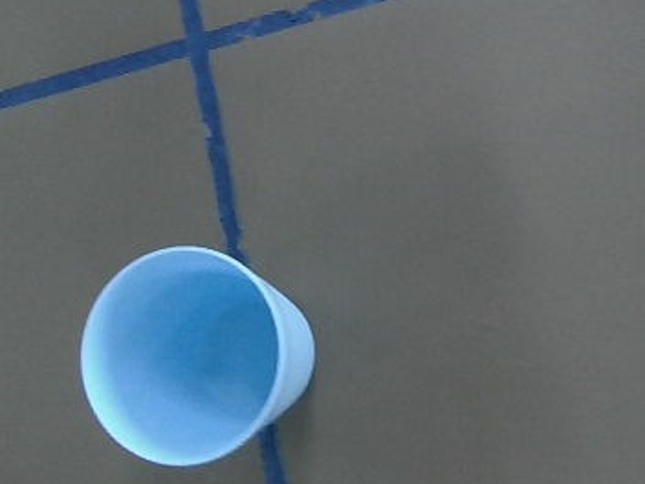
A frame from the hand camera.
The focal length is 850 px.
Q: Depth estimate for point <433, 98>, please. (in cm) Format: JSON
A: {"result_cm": 38.5}
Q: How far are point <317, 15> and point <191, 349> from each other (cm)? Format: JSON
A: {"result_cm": 16.6}
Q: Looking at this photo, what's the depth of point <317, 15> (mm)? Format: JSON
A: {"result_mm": 404}
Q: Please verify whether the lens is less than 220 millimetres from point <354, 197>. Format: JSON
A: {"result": false}
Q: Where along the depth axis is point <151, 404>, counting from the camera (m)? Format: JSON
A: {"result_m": 0.342}
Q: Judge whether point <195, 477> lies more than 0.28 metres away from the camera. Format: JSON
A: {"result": true}
